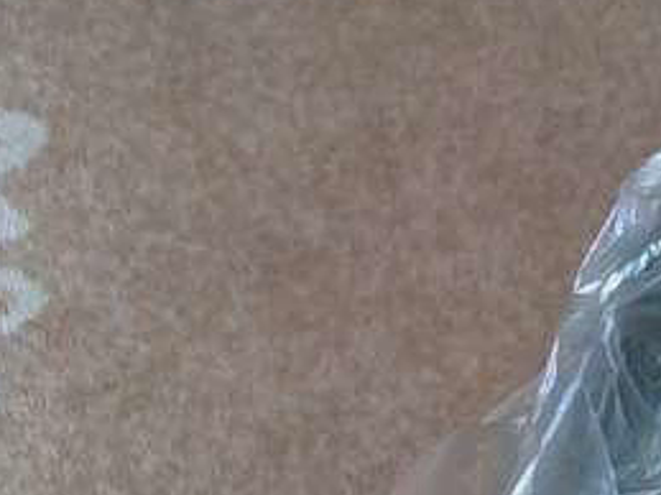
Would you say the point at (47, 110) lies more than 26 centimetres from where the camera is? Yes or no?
Yes.
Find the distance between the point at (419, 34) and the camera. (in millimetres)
623 millimetres.
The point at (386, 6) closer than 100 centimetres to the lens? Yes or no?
Yes.
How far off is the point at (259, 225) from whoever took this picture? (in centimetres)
56.4 centimetres.
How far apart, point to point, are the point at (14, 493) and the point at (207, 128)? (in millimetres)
221 millimetres.
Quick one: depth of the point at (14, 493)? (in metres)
0.498 metres.
